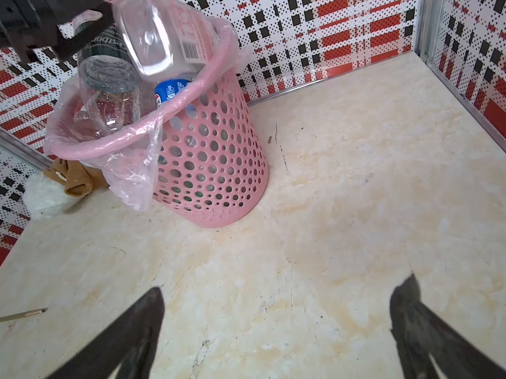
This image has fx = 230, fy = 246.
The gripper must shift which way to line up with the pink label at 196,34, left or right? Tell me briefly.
That's left.

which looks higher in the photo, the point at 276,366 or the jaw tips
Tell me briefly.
The jaw tips are higher in the photo.

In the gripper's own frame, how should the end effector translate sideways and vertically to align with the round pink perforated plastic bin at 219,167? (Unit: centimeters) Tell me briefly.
You'd move 7.8 cm left and 5.3 cm down.

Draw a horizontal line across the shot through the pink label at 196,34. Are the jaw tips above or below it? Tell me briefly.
The jaw tips appear below the pink label at 196,34 in the shot.

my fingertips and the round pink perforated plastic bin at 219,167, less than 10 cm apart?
No.

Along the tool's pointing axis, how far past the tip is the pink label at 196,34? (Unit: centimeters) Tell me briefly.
Around 23.6 cm forward.

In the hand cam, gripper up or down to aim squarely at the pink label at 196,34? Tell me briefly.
That's a move up.

